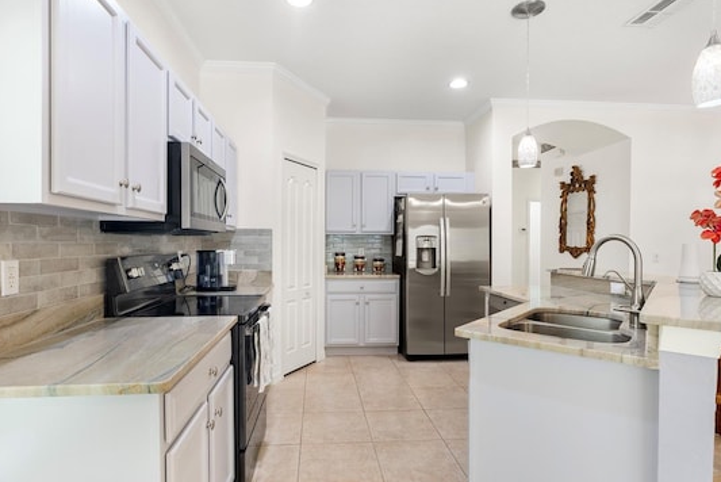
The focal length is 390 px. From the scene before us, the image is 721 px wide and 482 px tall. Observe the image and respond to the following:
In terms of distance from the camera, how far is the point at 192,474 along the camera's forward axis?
123cm

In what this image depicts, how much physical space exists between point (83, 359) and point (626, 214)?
16.5 ft

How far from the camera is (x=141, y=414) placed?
99cm

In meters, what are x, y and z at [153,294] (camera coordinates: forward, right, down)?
(2.10, -1.15, 0.30)

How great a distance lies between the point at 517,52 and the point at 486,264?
6.69 feet

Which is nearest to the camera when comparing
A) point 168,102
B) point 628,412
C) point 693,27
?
point 628,412

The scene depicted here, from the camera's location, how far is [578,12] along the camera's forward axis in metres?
2.64

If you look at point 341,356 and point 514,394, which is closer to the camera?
point 514,394

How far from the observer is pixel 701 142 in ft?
14.5

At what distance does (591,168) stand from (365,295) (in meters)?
3.33

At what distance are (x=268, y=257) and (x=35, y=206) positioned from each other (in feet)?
7.53

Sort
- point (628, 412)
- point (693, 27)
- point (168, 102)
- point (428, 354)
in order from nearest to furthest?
point (628, 412) → point (168, 102) → point (693, 27) → point (428, 354)

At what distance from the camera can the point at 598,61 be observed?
11.0 ft

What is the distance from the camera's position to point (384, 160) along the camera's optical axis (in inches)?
195

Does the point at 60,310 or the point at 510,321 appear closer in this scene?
the point at 60,310

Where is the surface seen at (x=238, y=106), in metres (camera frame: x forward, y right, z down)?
(3.34, -1.07, -1.18)

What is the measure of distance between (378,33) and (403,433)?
2.80 meters

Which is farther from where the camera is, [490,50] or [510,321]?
[490,50]

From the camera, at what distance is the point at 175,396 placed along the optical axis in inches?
42.9

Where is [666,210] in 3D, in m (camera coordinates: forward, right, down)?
(4.38, 3.33, -0.33)

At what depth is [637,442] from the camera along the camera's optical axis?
134 centimetres

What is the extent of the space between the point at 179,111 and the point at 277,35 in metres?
1.33

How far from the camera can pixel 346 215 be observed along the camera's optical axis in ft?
14.8
